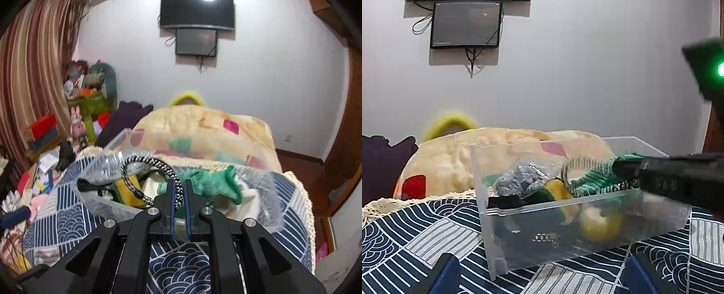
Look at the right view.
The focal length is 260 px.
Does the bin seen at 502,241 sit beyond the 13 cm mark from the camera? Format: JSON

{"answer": true}

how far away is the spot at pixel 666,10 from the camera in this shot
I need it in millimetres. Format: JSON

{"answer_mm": 1683}

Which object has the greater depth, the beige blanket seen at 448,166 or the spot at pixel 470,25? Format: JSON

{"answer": "spot at pixel 470,25"}

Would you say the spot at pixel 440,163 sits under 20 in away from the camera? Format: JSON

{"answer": false}

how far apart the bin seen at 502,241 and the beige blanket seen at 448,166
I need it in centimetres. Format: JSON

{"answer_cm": 51.9}

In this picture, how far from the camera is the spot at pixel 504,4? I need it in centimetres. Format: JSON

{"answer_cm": 138.3}

